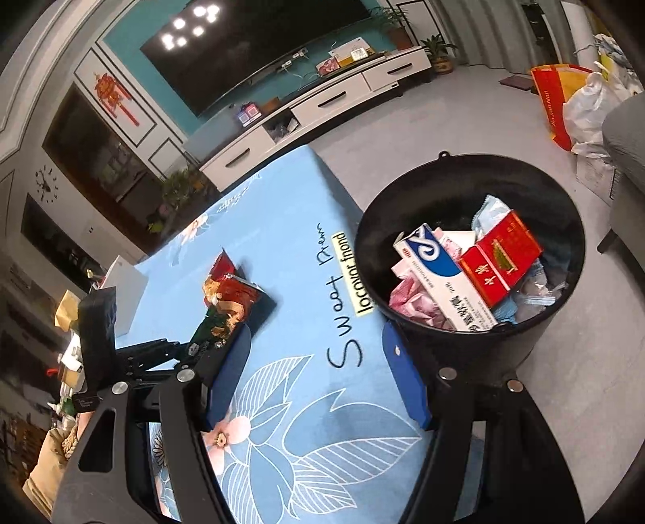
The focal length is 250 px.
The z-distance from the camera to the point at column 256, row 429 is 7in.
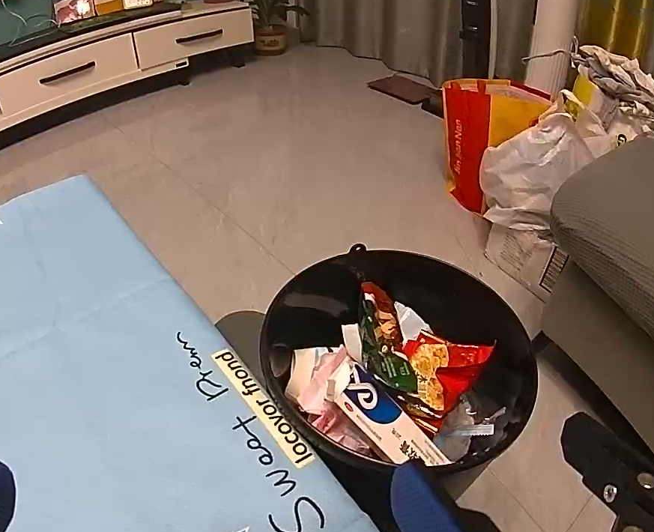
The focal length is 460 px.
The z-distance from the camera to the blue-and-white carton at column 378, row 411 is 12in.
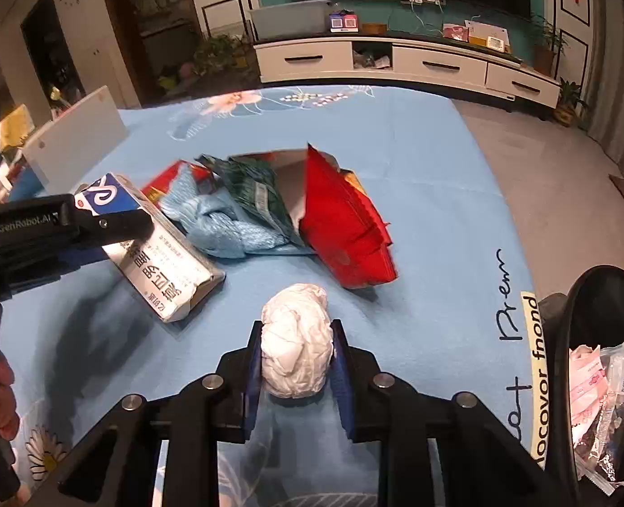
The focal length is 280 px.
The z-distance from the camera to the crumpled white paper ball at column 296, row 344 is 4in.
